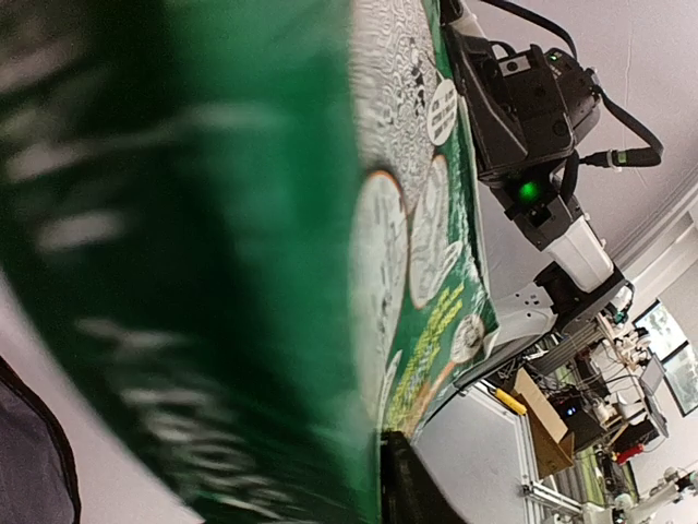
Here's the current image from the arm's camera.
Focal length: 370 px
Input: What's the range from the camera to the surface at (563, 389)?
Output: approx. 7.9 feet
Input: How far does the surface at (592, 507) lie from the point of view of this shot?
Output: approx. 2.1 feet
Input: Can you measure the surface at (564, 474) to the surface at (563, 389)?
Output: approx. 2.3 feet
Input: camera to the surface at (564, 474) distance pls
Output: approx. 7.1 feet
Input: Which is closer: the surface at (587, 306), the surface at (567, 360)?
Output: the surface at (587, 306)
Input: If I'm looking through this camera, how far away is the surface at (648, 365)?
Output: approx. 6.1 feet
